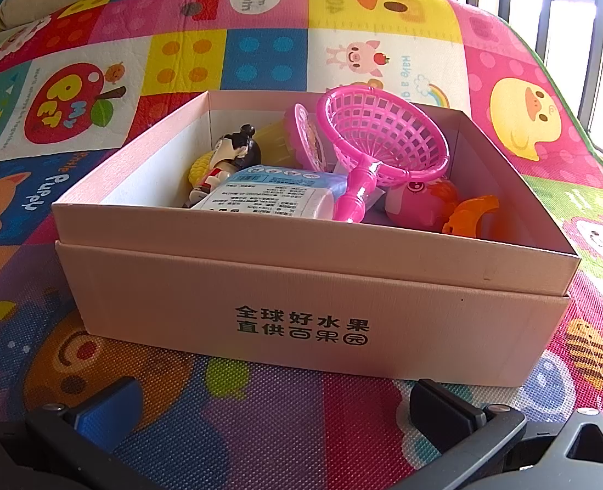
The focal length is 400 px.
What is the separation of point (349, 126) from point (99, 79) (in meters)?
0.384

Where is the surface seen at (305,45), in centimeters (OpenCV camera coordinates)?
(0.8, -24.9, 46.6)

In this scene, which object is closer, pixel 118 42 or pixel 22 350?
pixel 22 350

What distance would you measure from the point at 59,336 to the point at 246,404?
100 millimetres

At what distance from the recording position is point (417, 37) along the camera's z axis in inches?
18.45

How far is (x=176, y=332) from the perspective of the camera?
0.159m

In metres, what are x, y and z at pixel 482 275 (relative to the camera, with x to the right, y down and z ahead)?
(0.061, 0.009, 0.128)

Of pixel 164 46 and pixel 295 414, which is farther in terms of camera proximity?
pixel 164 46

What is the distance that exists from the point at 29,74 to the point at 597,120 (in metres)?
2.888

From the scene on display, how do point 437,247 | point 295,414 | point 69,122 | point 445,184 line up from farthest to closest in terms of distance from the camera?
point 69,122 > point 445,184 > point 295,414 > point 437,247

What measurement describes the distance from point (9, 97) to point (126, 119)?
224mm

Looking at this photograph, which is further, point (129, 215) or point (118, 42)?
point (118, 42)

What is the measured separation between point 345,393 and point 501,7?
3970mm

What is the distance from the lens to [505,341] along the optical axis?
0.140 m

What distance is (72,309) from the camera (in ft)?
0.613

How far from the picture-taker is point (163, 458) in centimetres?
12.5

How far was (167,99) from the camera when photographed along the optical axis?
1.473 feet

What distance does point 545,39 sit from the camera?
8.077ft

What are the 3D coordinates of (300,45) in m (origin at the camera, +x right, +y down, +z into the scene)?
(0.002, -0.249, 0.465)

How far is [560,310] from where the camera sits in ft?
0.427

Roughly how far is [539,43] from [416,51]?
304.5 centimetres

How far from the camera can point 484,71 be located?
46.7 centimetres

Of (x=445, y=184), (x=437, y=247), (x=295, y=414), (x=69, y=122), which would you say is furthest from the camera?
(x=69, y=122)
